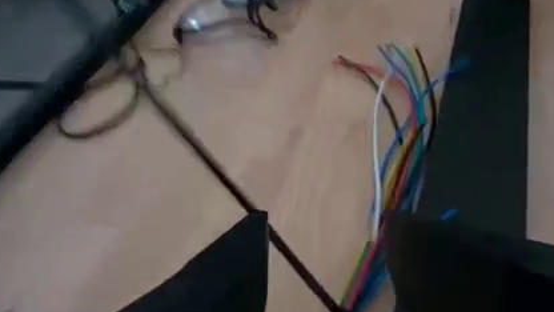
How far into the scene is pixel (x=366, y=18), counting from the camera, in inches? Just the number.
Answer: 14.6
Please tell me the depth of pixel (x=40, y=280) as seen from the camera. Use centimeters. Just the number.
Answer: 24.1
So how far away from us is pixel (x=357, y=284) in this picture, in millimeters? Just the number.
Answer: 200
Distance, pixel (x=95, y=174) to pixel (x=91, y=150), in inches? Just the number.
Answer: 1.1
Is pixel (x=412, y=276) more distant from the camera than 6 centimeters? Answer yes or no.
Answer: Yes.
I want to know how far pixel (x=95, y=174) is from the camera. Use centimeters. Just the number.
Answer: 29.5
